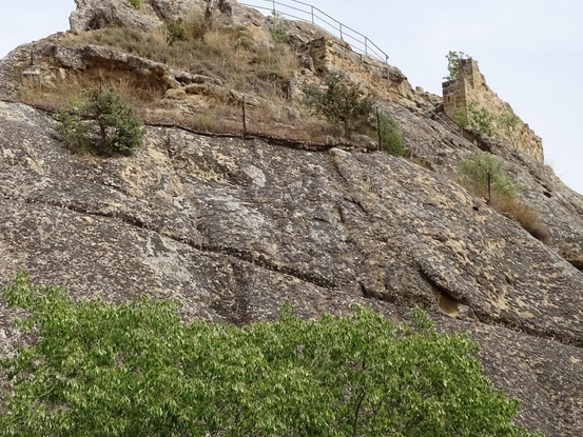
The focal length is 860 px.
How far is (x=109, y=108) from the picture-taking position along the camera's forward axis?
1692 centimetres

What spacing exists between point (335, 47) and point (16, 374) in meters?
22.7

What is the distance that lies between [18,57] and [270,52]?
29.5 feet

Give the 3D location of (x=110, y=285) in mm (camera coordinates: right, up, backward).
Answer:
(-2703, -1007, -12762)

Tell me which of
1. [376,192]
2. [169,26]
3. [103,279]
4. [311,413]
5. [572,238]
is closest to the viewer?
[311,413]

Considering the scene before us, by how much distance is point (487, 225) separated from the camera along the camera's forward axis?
18180mm

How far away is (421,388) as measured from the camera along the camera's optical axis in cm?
974

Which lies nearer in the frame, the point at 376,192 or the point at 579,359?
the point at 579,359

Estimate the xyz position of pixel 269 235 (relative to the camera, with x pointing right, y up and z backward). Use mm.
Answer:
(-402, -303, -15589)

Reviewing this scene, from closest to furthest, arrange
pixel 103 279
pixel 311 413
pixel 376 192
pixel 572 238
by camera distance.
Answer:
pixel 311 413
pixel 103 279
pixel 376 192
pixel 572 238

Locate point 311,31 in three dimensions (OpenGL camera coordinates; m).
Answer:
(0.78, 7.27, -33.30)

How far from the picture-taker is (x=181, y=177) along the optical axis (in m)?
17.0

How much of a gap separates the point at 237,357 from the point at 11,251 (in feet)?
18.0

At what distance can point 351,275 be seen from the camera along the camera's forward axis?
1511 centimetres

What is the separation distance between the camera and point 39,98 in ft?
68.0

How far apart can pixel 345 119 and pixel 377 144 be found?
1.48m

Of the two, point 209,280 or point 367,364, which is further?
point 209,280

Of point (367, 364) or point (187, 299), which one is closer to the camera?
point (367, 364)

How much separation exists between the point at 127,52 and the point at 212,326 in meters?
16.3

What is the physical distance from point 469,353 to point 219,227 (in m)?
6.06

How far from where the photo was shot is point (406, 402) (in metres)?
9.34

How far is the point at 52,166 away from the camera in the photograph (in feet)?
51.3

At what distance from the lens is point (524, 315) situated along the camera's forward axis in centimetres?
1572
